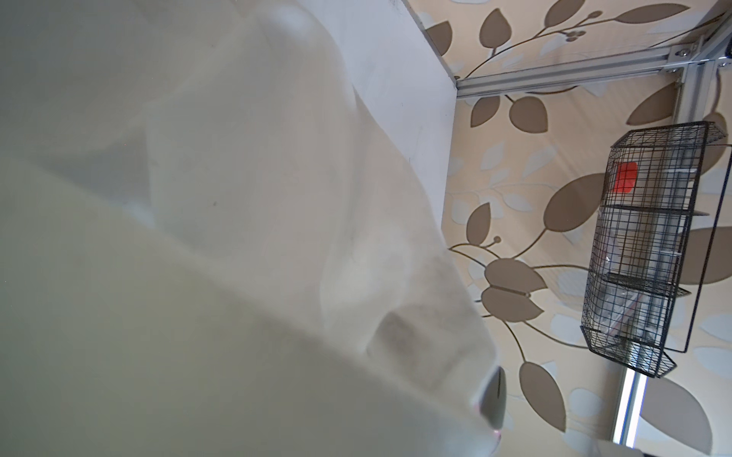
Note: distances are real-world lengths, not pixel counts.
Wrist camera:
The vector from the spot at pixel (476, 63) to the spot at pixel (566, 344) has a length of 63 centimeters.
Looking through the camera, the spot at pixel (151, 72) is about 15 centimeters away.
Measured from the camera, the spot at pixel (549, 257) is 59 centimeters away.
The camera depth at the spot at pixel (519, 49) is 50 centimeters.
